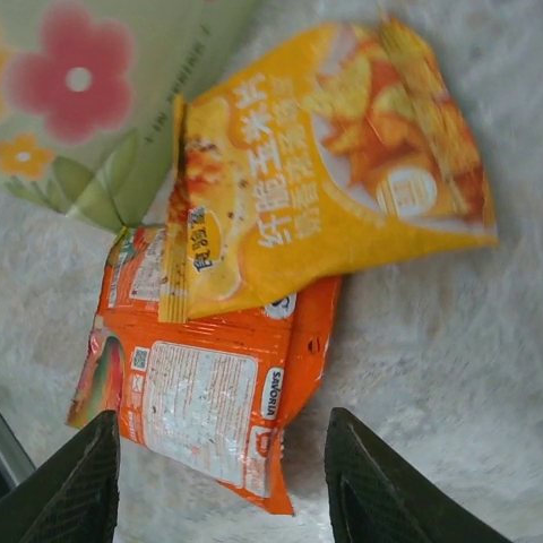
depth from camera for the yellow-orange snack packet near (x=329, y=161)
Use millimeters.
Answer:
186 mm
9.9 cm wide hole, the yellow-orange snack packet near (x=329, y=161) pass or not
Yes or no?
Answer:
no
